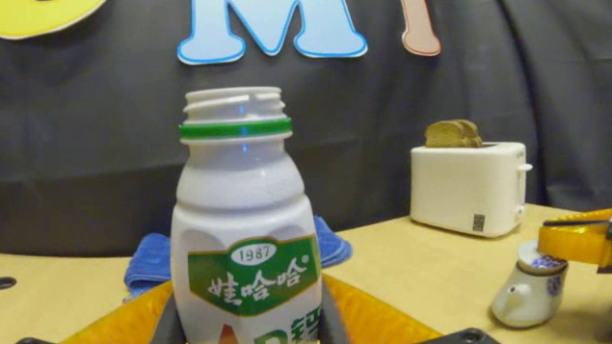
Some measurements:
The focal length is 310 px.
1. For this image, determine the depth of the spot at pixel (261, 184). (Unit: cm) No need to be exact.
9 cm.
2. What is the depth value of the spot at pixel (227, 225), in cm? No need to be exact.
9 cm.
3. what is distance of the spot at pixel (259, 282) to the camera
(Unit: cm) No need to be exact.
9 cm.
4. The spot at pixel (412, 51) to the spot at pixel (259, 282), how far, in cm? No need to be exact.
69 cm.
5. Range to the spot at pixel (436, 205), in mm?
511 mm.
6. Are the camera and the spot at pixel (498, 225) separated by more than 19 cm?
Yes.
